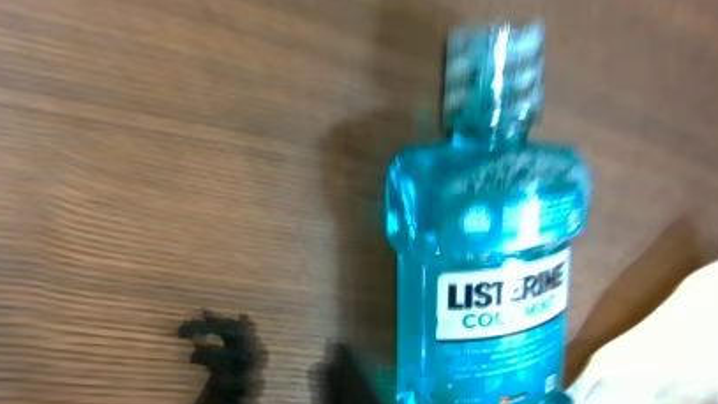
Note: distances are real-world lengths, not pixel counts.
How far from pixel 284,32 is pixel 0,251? 10.9 cm
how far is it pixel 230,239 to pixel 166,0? 7.8 cm
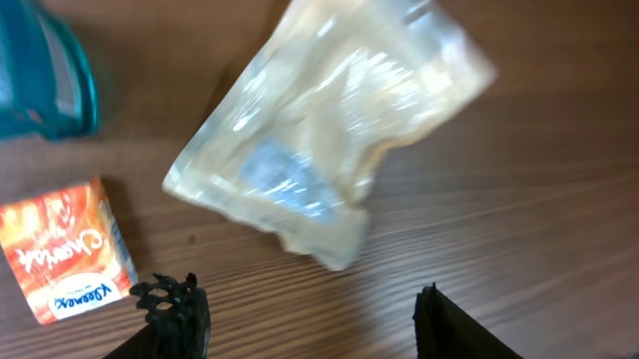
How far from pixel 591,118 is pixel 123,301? 53.3 cm
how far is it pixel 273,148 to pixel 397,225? 14.8 cm
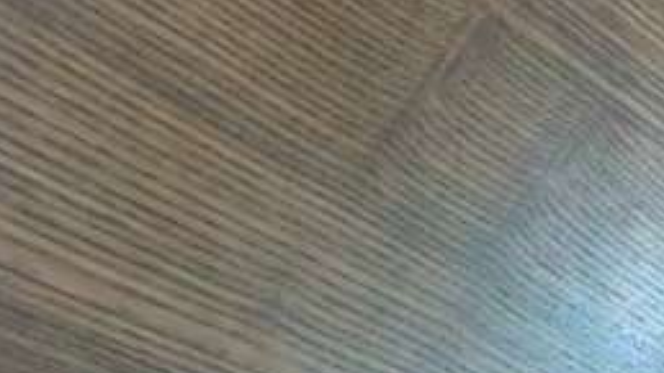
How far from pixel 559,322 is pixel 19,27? 13.5 cm
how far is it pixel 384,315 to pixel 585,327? 5.3 cm
